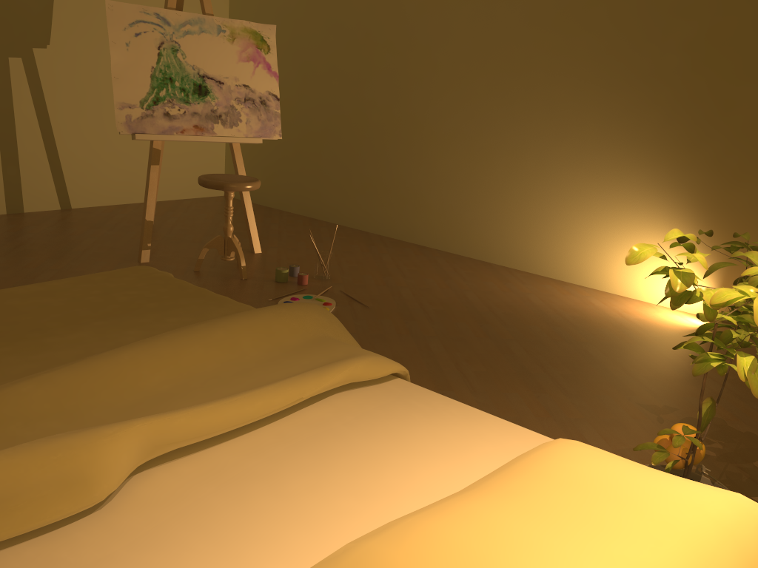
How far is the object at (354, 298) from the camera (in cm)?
357.9
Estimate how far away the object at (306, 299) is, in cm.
340.0
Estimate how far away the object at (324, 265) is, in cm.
389.3
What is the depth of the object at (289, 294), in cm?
354.6
